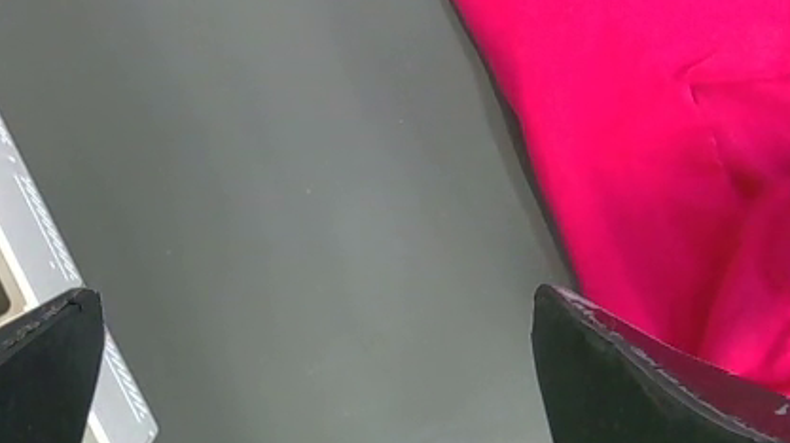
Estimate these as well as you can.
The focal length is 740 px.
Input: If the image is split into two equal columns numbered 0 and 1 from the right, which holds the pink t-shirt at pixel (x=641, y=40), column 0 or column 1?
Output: column 0
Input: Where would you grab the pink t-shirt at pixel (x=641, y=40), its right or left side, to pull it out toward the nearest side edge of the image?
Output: right
